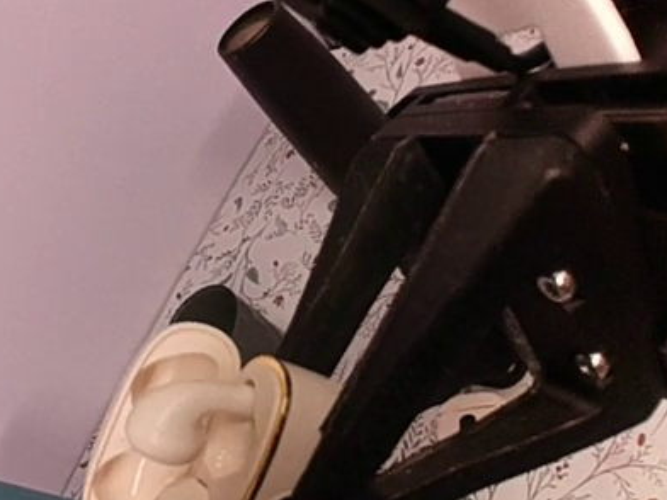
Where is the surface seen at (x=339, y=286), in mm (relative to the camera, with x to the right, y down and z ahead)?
(1, 8, 121)

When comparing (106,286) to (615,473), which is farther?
(106,286)

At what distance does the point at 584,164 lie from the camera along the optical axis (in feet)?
0.281

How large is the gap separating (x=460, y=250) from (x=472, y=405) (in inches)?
12.77

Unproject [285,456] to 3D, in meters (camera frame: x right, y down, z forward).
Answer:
(-0.008, 0.035, 0.095)

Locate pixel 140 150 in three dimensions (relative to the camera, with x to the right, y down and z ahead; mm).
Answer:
(-230, -121, 664)

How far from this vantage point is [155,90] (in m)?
0.670

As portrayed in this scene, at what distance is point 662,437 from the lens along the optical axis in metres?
0.319

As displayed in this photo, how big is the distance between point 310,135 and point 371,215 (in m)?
0.429

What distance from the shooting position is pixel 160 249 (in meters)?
0.697

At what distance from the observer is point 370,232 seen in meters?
0.122

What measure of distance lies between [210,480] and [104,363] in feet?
2.028

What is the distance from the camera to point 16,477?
57.5cm

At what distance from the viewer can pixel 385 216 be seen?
0.404ft

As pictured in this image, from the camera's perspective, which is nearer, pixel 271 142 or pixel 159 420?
pixel 159 420

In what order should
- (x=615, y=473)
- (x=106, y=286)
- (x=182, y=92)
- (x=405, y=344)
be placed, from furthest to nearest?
1. (x=182, y=92)
2. (x=106, y=286)
3. (x=615, y=473)
4. (x=405, y=344)

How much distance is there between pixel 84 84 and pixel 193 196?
20.2 cm

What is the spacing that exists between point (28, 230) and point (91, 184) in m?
0.092

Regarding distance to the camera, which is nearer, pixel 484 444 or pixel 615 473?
pixel 484 444

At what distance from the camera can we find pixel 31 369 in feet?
1.923

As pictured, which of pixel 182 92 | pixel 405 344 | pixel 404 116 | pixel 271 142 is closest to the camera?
pixel 405 344

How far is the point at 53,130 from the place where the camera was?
582 millimetres

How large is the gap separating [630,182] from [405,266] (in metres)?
0.055
